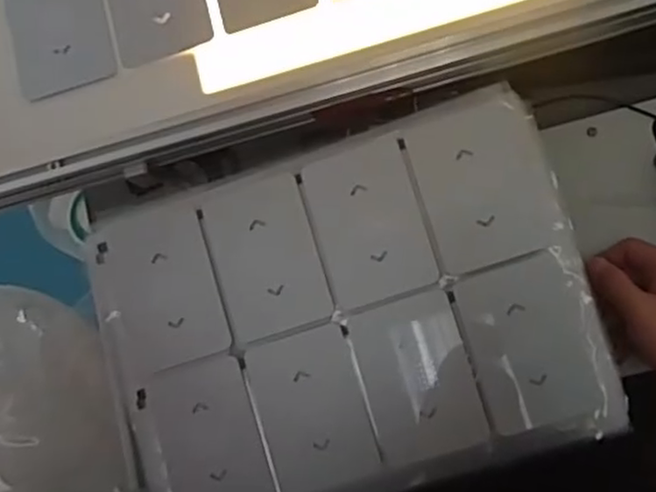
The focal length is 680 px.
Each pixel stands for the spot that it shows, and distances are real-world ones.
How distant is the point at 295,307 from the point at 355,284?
49mm

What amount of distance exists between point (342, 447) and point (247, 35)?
1.031ft

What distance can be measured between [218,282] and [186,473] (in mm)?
146

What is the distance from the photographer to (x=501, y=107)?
0.496 metres

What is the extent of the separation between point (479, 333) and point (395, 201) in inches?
4.54

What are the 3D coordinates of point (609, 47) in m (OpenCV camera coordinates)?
(0.263, -0.186, 0.623)

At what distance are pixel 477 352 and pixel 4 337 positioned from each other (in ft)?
1.681

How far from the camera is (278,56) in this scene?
51.1cm

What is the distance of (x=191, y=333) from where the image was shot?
1.731 ft

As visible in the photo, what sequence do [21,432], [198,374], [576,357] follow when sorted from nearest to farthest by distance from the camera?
[576,357]
[198,374]
[21,432]

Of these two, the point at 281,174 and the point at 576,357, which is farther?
the point at 281,174

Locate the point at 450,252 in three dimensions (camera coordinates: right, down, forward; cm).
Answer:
(9.0, 0.5, 49.3)

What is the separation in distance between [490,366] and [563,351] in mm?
53

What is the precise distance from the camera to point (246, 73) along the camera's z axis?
20.32 inches

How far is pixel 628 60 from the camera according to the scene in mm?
626

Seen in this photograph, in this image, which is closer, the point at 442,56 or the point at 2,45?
the point at 442,56

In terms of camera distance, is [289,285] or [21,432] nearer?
[289,285]

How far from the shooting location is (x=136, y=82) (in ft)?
1.771

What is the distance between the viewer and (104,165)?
0.550 metres

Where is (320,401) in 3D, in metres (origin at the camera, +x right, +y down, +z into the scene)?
(-0.006, 0.116, 0.502)

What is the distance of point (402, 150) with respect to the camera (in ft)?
1.670

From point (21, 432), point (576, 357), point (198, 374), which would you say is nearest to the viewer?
point (576, 357)

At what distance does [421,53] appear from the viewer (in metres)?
0.505
